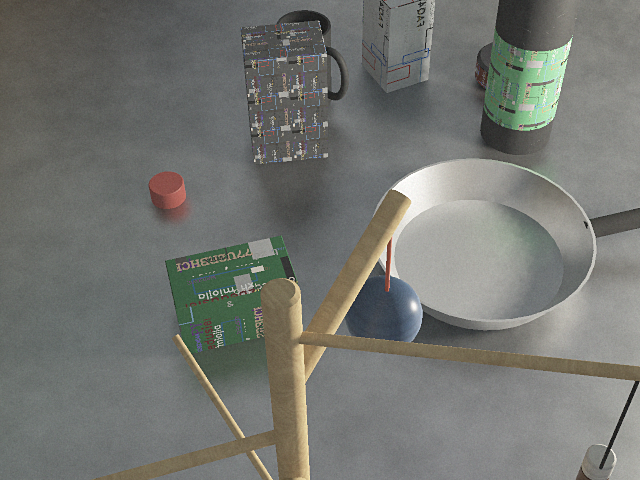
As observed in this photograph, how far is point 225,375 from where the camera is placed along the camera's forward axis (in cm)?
91.4

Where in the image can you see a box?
(286, 91)

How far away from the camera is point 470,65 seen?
1.25 metres

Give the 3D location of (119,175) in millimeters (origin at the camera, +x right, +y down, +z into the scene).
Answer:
(-246, -79, 1116)

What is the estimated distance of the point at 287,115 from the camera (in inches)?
42.31

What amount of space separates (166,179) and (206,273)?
0.21m

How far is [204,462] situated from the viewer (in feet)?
1.45

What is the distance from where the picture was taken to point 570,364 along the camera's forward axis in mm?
350

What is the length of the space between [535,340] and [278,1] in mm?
695

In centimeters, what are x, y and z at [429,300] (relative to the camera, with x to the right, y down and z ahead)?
(11.7, 6.4, 97.0)

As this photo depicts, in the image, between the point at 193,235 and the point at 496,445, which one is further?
the point at 193,235

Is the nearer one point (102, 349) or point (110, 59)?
point (102, 349)

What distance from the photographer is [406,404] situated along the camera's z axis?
0.89 meters

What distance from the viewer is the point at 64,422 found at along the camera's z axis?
0.88 meters

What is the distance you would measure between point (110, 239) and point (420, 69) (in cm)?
47.0

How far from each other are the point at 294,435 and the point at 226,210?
65.0 cm

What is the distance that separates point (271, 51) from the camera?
1.02m

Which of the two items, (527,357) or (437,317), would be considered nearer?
(527,357)
